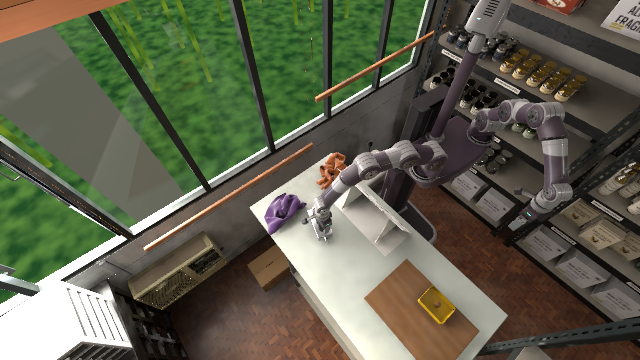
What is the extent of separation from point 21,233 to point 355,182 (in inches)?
864.61

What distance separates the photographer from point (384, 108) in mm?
2340

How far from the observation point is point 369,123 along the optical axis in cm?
234.2

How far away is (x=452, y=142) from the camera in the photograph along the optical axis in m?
1.41

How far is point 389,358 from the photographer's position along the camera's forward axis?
119.4 centimetres

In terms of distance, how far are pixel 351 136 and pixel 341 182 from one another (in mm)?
1220

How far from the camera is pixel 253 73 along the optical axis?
4.313 feet

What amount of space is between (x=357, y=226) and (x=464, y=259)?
49.88 inches

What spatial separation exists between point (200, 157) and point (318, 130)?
18.01 metres

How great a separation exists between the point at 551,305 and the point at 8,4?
10.035 ft

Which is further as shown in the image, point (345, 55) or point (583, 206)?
point (345, 55)

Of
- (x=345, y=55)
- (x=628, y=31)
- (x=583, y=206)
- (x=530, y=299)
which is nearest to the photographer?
(x=628, y=31)

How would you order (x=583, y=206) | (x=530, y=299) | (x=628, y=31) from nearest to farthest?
(x=628, y=31) → (x=583, y=206) → (x=530, y=299)

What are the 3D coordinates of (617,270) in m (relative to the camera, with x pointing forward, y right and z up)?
(1.721, 1.769, -0.538)

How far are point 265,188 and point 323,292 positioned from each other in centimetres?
88.0

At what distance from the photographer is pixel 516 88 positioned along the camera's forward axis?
63.39 inches

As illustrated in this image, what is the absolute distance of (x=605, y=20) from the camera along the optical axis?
4.123 ft

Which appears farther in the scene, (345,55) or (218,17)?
(218,17)

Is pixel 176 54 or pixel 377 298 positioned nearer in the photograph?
pixel 377 298

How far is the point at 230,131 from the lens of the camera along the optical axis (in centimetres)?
1944.3

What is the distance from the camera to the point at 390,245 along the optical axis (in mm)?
1458

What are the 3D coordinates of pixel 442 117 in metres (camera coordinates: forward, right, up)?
(1.297, 0.549, 0.280)

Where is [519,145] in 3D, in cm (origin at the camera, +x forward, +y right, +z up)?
(181.4, 125.0, 21.6)
